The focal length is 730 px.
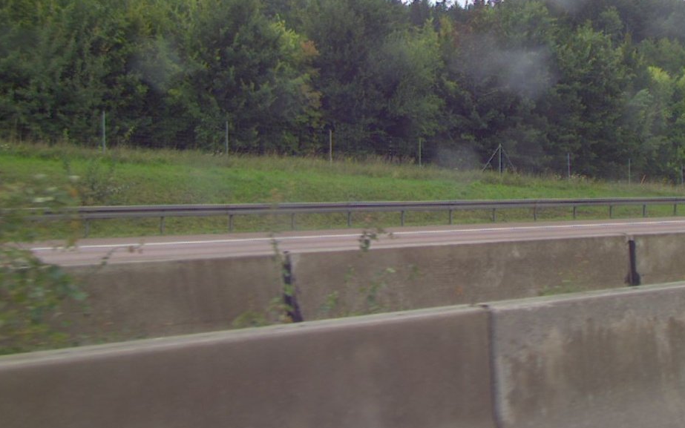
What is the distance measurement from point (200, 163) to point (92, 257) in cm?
1728

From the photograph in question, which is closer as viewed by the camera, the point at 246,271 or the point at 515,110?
the point at 246,271

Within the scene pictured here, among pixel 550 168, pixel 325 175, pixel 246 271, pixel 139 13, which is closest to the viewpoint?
pixel 246 271

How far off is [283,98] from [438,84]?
34.5 feet

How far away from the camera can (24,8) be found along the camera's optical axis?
32371 mm

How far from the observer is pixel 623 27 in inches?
2138

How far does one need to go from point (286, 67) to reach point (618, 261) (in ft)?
105

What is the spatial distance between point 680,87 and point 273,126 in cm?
3382

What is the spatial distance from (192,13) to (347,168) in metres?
12.6

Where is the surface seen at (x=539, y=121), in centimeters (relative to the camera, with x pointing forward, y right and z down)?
(4338, 1193, -537)

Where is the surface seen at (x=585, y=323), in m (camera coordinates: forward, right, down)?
(3.56, 1.18, 0.51)

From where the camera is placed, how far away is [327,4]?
40331mm

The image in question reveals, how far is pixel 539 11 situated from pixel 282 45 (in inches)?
659

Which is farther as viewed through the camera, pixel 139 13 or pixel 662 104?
pixel 662 104

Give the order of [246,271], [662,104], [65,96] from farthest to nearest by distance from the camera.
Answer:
[662,104], [65,96], [246,271]

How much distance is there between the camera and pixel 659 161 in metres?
52.3

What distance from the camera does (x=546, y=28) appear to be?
42264mm

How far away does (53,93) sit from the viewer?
31.9m

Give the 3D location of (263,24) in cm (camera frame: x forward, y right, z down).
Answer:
(3722, -407, -937)

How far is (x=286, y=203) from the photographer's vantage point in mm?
22486

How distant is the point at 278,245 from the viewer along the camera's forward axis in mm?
5173

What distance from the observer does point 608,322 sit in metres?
3.55

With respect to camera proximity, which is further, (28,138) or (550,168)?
(550,168)
